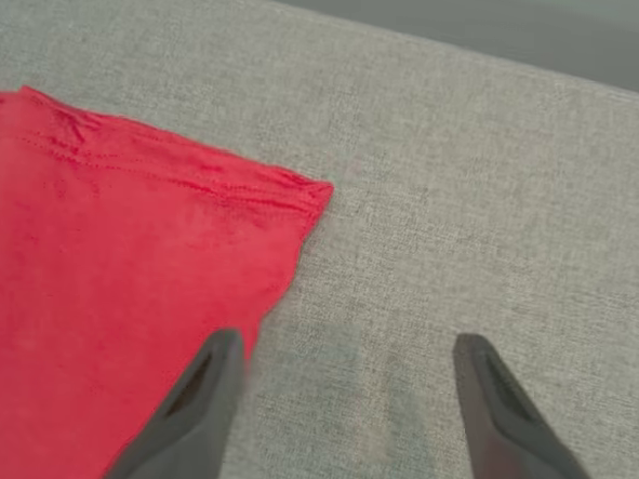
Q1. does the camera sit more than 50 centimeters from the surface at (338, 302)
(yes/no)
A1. no

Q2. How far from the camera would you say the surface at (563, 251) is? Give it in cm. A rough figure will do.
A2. ~21 centimeters

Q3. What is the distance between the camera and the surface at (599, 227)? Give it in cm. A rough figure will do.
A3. ~22 centimeters

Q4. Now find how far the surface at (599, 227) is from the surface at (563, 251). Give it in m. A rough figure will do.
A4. ~0.02 meters

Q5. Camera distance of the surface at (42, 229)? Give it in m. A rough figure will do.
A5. ~0.21 meters

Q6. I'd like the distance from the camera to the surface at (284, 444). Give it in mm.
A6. ~193 millimeters

